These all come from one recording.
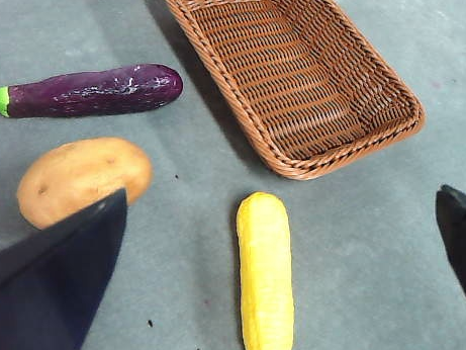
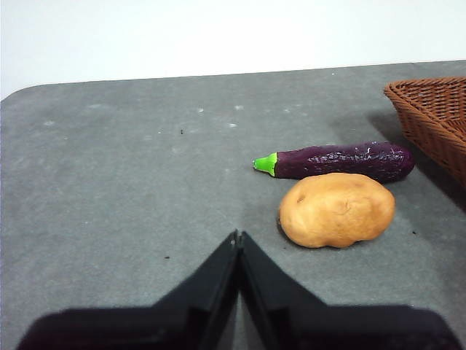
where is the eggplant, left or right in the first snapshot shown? Left
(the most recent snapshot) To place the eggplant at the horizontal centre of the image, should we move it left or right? Left
